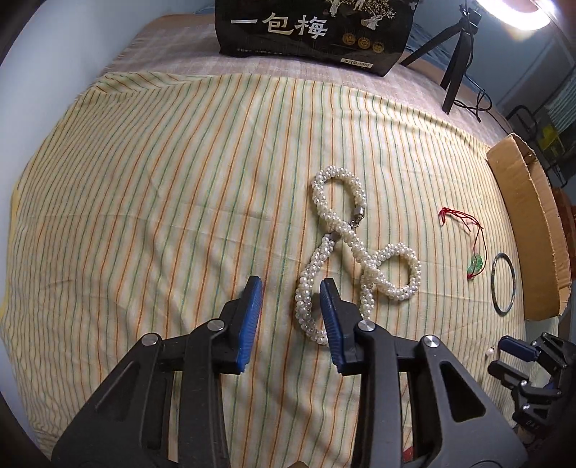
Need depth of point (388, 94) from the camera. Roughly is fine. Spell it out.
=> Two hundred twenty-four millimetres.
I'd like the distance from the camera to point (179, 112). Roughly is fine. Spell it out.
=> One hundred fifty-five millimetres.
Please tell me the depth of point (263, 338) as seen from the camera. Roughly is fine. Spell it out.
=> One hundred fourteen millimetres.
